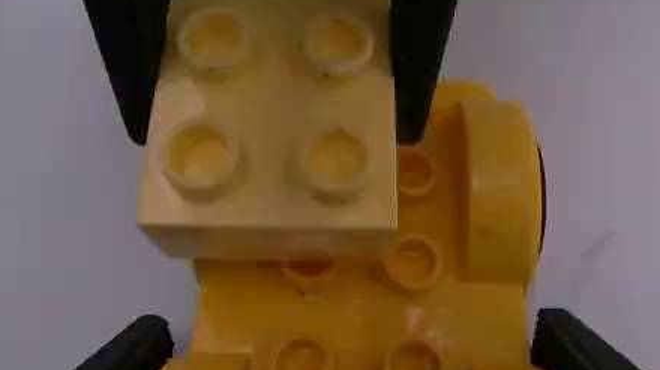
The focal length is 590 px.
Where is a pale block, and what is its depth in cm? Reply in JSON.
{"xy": [272, 116], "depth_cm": 7.7}
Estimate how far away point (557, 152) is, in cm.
12.9
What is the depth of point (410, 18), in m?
0.075
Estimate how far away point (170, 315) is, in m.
0.111
